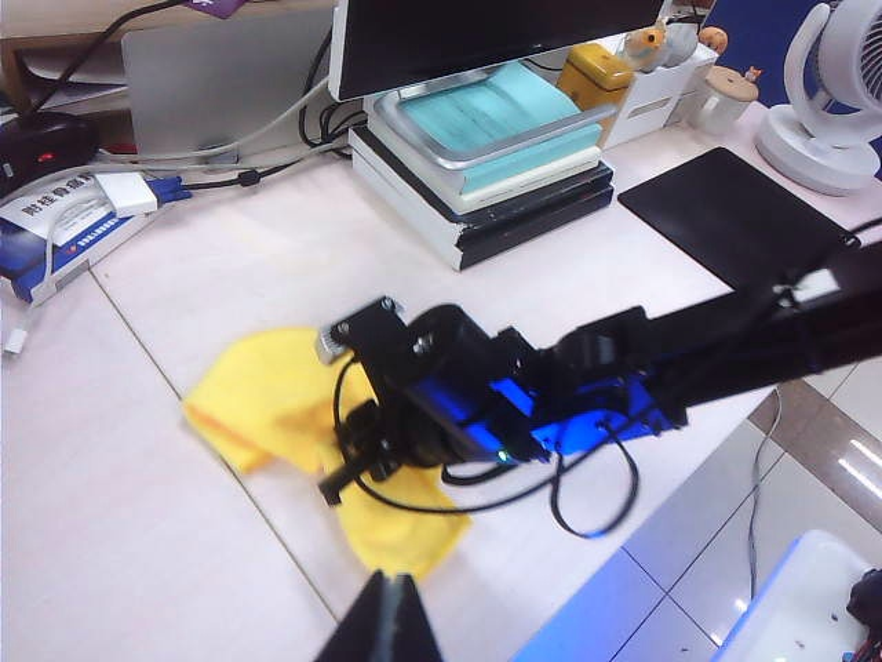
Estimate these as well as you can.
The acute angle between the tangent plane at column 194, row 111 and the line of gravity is 0 deg.
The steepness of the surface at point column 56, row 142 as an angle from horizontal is 80 deg.
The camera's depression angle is 47 deg.
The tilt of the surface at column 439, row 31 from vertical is 1 deg.
